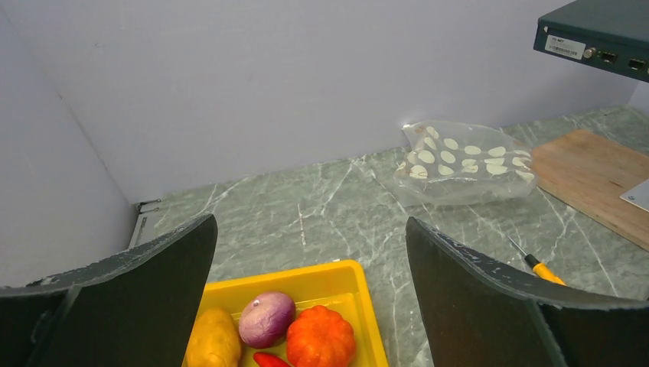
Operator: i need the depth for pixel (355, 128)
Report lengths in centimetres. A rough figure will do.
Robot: 70 cm.
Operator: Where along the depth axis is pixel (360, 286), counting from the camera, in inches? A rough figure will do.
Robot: 16 in.
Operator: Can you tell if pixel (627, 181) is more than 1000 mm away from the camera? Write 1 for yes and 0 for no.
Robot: 0
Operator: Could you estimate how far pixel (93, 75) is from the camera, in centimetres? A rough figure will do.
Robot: 54 cm.
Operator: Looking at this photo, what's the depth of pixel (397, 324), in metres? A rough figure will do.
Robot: 0.44 m.
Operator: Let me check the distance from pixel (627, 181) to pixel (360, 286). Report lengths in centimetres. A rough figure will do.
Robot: 53 cm.
